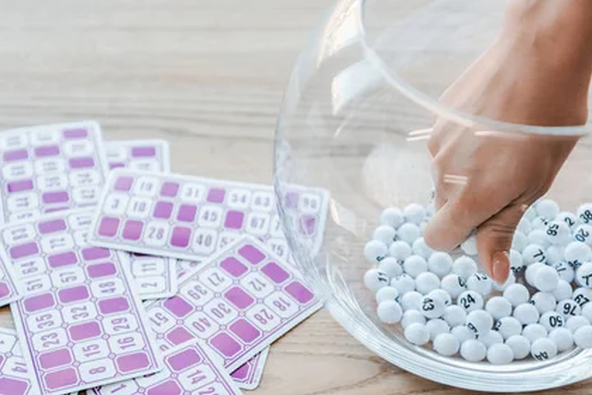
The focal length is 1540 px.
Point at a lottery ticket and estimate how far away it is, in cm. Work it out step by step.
Location: (198, 215)
Edges: (96, 212), (324, 217)
Size in the image = √((324 - 96)² + (217 - 212)²) = 228 px
Real size ≈ 13.0 cm
Distance from the camera = focal length · real size / size in the image = 1540 · 13.0 / 228 = 87.8 cm
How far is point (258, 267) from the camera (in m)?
0.852
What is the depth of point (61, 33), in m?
0.987
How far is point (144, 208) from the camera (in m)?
0.881
